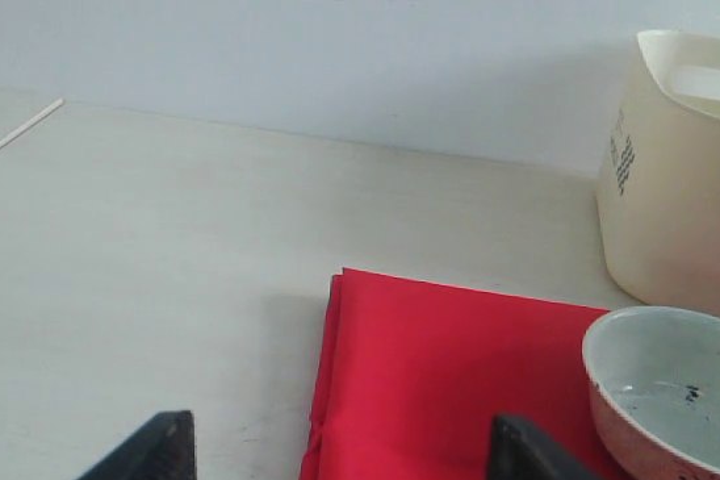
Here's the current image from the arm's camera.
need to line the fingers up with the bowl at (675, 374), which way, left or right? Right.
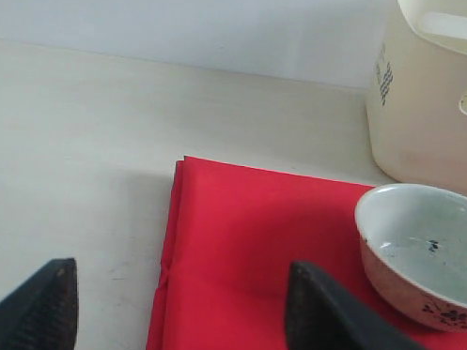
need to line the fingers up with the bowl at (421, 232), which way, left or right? Right.
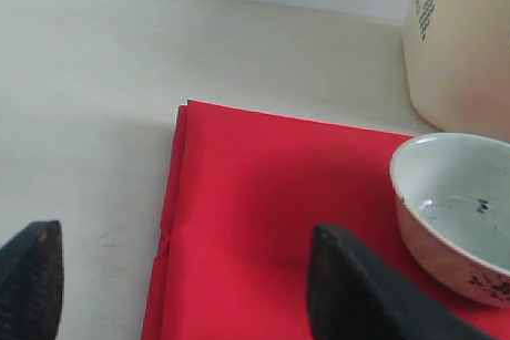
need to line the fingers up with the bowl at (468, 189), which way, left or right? Right.
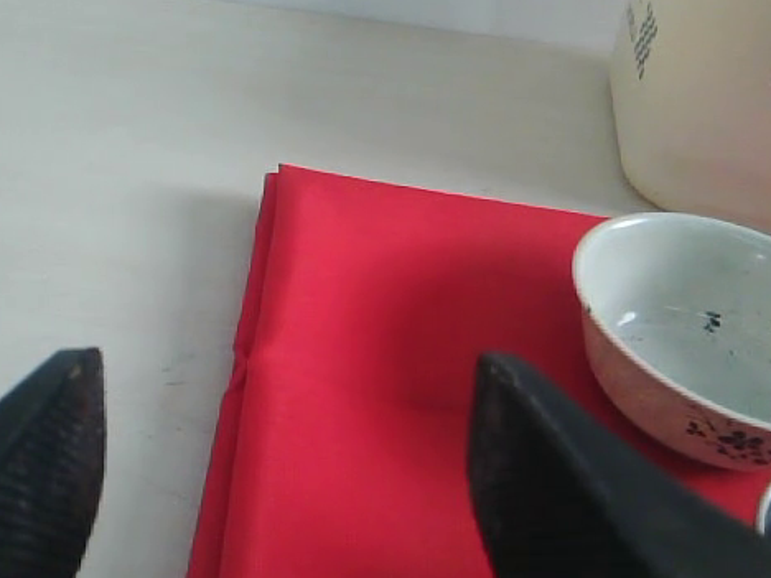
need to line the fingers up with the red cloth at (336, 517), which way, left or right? Right.
